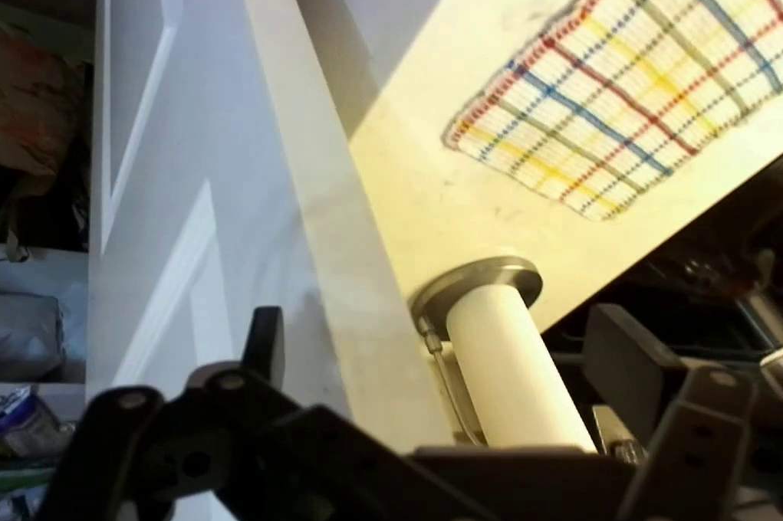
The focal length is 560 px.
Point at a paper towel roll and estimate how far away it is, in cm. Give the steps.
Pixel: (518, 391)
Edges: (472, 401), (552, 361)
Apparent span = sqrt((552 - 472)^2 + (401 - 361)^2) = 89 px
Real span ≈ 10.2 cm
Depth = focal length * real span / apparent span = 560 * 10.2 / 89 = 64.2 cm
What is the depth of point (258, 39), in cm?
27.7
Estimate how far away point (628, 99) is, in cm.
51.4
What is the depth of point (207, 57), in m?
0.352
